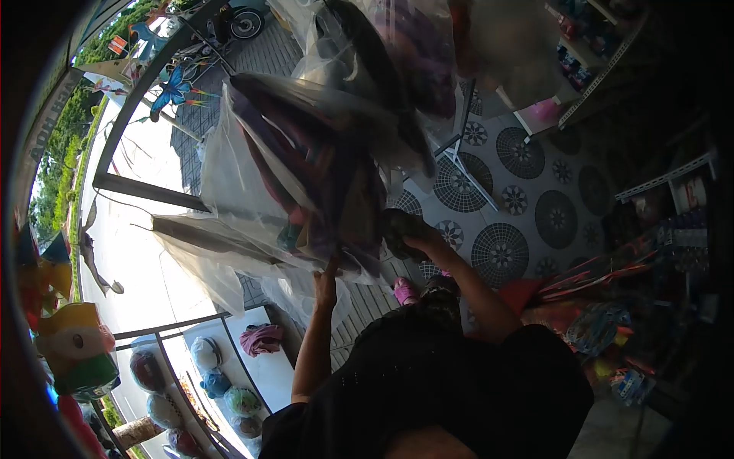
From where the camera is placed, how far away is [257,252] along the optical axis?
0.38 metres

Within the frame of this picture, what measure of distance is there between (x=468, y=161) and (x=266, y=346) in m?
1.83

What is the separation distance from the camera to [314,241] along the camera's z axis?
0.38m

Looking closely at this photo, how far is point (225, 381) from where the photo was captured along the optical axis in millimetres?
1037

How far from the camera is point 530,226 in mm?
1197

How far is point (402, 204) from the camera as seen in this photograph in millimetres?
1311

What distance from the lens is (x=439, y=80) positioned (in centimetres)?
35.3

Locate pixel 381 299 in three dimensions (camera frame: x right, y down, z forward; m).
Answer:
(0.064, 0.395, 1.358)

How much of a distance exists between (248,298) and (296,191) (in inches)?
69.79

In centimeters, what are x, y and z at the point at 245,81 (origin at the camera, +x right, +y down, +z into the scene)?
(-15.3, -18.5, 21.1)

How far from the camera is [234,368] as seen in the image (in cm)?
106.6

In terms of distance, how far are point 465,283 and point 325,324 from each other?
0.952ft

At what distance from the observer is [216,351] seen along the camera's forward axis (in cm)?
104.4

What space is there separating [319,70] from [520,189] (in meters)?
1.37

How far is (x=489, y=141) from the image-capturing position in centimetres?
129.2

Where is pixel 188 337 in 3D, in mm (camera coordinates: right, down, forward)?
(-1288, 739, 1152)

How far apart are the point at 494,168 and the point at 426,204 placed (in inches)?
20.09
